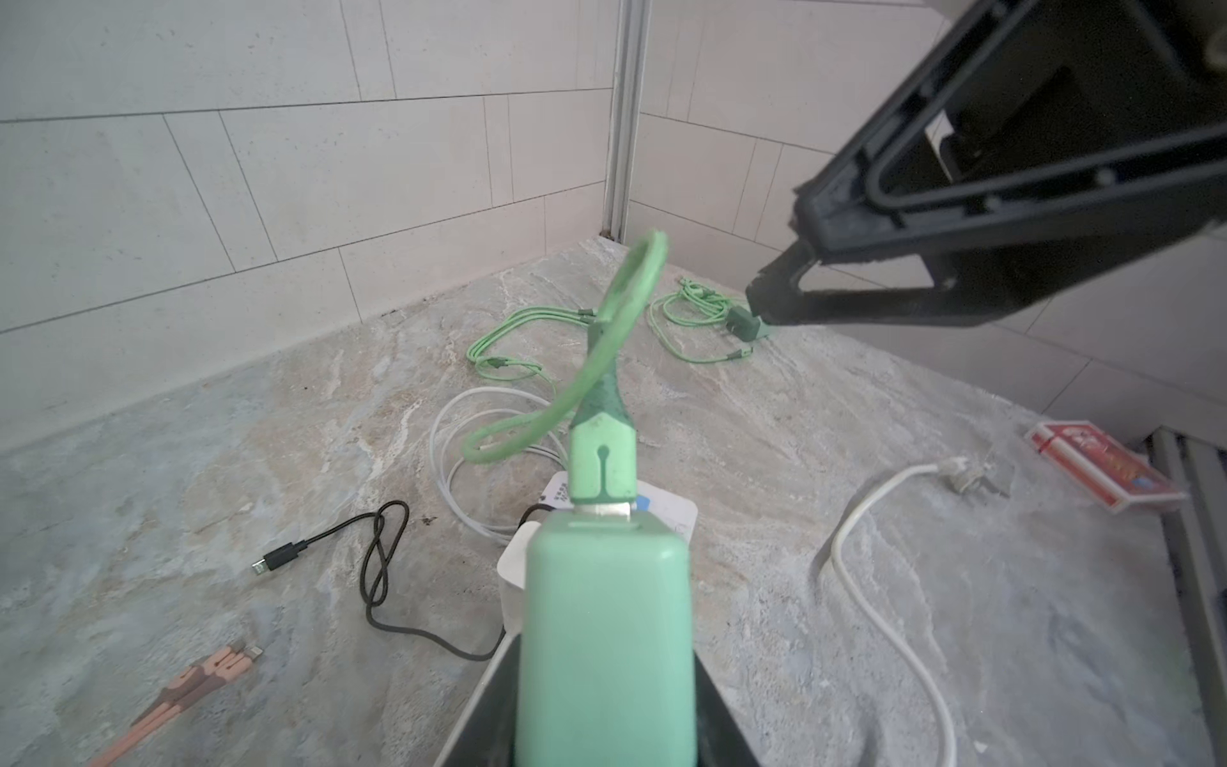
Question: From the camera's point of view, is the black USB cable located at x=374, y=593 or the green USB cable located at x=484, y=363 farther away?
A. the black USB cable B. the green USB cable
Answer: B

